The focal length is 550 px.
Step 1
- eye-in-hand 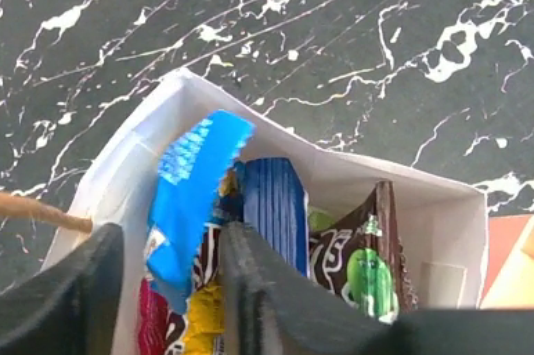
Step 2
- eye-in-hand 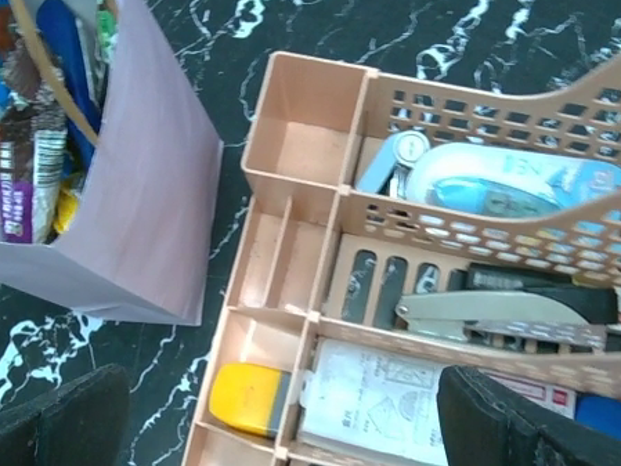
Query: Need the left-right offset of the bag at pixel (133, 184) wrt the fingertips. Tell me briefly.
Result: Maybe 7.5 cm left.
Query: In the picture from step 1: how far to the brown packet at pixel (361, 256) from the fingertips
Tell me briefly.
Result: Roughly 5.4 cm.
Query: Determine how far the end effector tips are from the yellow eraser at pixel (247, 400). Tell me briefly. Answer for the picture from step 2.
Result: It measures 20.5 cm.
